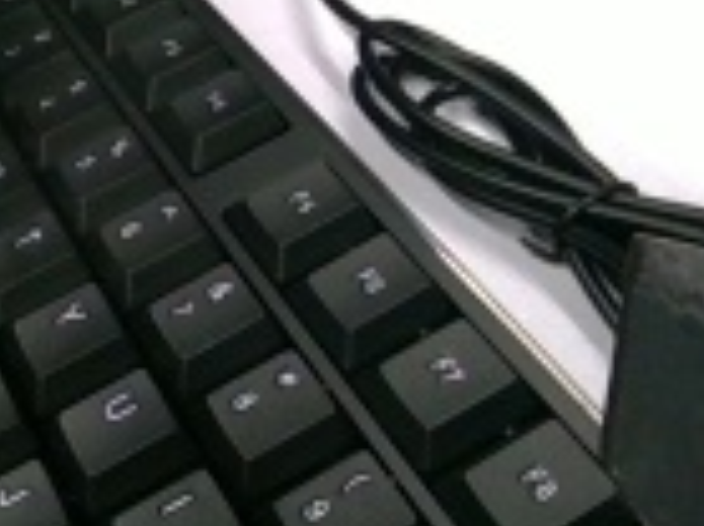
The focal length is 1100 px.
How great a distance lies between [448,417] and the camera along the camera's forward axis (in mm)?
147

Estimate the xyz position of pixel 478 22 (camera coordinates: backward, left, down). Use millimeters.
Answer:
(-233, -25, -50)

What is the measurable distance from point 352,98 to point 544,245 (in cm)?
5.3

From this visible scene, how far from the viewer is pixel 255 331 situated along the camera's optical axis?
0.160m

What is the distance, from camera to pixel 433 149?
0.648ft

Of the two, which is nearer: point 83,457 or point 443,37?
point 83,457

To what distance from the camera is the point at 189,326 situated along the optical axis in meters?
0.161

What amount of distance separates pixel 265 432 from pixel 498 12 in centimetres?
12.1

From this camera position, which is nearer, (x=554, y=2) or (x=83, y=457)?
(x=83, y=457)

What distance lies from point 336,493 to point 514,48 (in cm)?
11.7

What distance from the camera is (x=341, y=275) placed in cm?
16.3

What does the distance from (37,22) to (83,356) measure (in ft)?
0.276

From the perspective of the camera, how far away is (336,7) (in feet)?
0.719

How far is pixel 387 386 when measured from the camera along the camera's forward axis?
15.1cm

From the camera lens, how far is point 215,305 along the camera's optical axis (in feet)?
0.533

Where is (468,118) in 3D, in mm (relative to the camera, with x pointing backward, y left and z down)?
(-210, -21, -27)

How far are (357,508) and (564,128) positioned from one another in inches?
3.49

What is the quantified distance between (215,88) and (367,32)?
37 mm

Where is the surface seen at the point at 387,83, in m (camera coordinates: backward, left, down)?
(-0.207, -0.006, -0.033)

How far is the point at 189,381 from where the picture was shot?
0.517 ft
